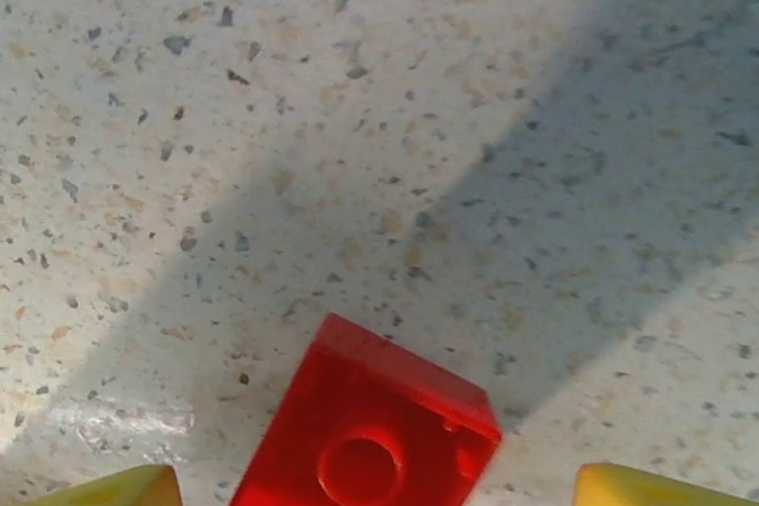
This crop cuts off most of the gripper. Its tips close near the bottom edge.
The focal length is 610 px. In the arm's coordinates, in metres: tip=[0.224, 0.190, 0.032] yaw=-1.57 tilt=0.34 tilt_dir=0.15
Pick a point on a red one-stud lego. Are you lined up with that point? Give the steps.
Red one-stud lego: at (366, 455)
Where the gripper would land: (376, 495)
Error right in the image ≈ -0.002 m
Error up in the image ≈ 0.007 m
Image right, in the arm's axes = (cos(yaw), sin(yaw)) = (cos(-1.57), sin(-1.57)) = (0.001, -1.000)
Image up, in the arm's axes = (-sin(yaw), cos(yaw)) = (1.000, 0.001)
Move = error right · image right + error up · image up = -0.002 · (0.001, -1.000) + 0.007 · (1.000, 0.001) = (0.007, 0.002) m
Target = tip + move = (0.224, 0.190) + (0.007, 0.002) = (0.231, 0.192) m
Distance to move = √(0.007² + 0.002²) = 0.007 m
Lined up (within 0.02 m)? 0.007 < 0.02, so yes
